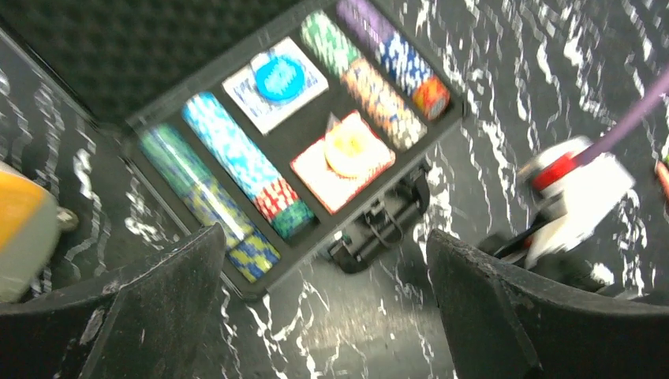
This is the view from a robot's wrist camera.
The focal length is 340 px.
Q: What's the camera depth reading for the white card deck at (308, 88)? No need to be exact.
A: approximately 36 cm
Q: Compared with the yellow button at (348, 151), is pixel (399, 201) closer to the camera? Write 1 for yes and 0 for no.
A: 0
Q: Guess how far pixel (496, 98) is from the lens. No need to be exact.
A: approximately 46 cm
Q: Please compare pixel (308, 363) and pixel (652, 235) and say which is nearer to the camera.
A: pixel (308, 363)
